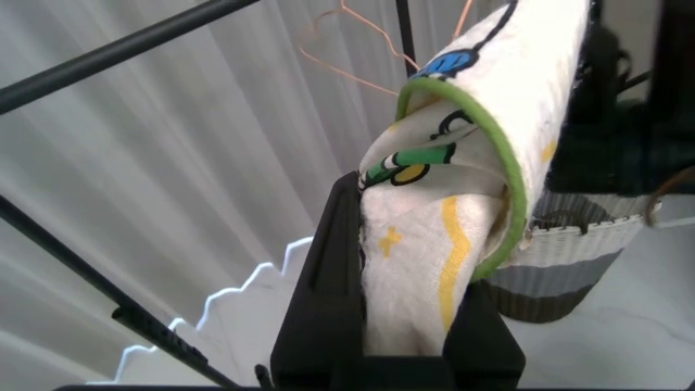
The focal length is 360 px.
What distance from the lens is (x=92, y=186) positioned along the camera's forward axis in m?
1.064

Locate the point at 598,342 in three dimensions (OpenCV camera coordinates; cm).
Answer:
(75.9, 42.9, 105.8)

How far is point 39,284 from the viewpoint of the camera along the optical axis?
3.718 ft

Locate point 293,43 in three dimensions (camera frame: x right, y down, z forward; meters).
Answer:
(-0.175, -0.516, 1.162)

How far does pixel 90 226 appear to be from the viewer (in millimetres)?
1119

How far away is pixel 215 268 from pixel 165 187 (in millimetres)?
442

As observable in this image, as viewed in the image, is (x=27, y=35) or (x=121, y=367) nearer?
(x=27, y=35)

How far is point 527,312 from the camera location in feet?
3.615

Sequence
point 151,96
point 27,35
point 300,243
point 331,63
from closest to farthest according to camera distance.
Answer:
point 27,35
point 151,96
point 331,63
point 300,243

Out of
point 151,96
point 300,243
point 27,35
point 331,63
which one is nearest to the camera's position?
point 27,35

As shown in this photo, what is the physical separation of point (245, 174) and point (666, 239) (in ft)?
4.934

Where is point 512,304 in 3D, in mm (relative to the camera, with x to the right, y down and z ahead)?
(520, 330, 1109)

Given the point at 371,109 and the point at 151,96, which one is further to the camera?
the point at 371,109

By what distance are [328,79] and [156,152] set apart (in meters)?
0.633

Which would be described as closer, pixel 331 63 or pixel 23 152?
pixel 23 152

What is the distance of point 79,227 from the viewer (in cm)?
110.2

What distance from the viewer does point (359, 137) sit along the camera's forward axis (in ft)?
4.893

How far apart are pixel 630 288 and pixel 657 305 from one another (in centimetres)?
7.7

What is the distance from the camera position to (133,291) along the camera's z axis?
1.312 metres

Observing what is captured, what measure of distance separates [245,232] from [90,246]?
1.714ft

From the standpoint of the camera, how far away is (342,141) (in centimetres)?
145.9

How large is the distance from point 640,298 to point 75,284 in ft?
6.074

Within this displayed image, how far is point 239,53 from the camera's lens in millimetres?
1097
